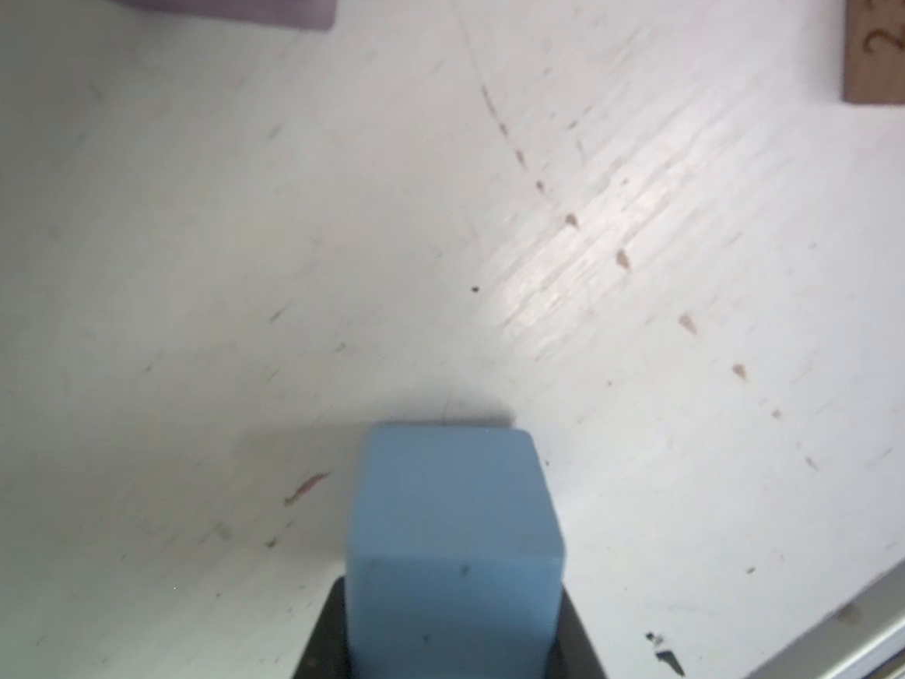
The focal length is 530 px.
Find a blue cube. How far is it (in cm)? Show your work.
Position in the image: (456, 538)
Edges: (347, 569), (561, 577)
Size in pixels = sqrt((561 - 347)^2 + (577 - 569)^2) = 214 px
Physical size ≈ 2.9 cm
Distance = focal length * physical size / size in pixels = 530 * 2.9 / 214 = 7.2 cm
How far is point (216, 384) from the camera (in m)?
0.091
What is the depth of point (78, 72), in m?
0.074
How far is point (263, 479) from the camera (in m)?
0.098
